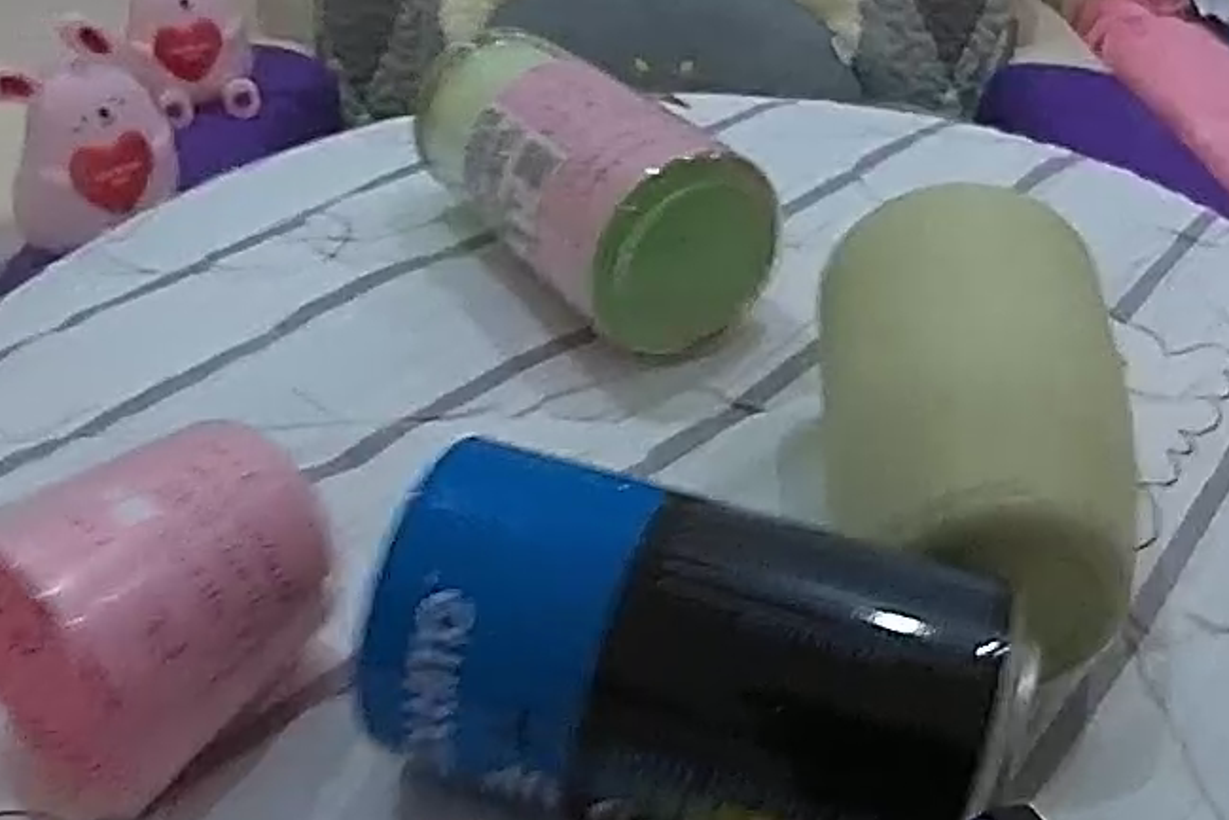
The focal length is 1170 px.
* **gripper opening for the green-lidded tin at (623,205):** 6.1 cm
* **sensor-to-blue-black can at (801,709) distance:** 16.9 cm
* **distance from the green-lidded tin at (623,205) to the blue-black can at (801,709):** 17.1 cm
* **camera depth of the green-lidded tin at (623,205):** 30.2 cm
